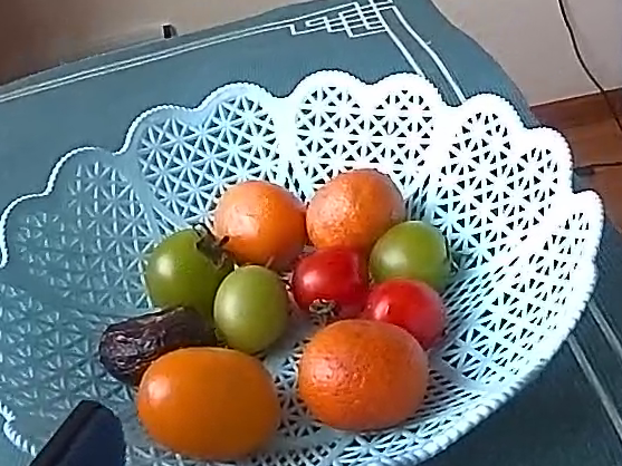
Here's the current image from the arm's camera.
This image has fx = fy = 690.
<question>Splitting the image down the middle and listing items per half, on which half's list, right or left, does the green tomato near [409, 249] not appear?</question>
<answer>Left.</answer>
<question>If a hook dragged the green tomato near [409, 249] horizontally until it reached the nearer side edge of the picture, would it move left or right?</question>
<answer>Right.</answer>
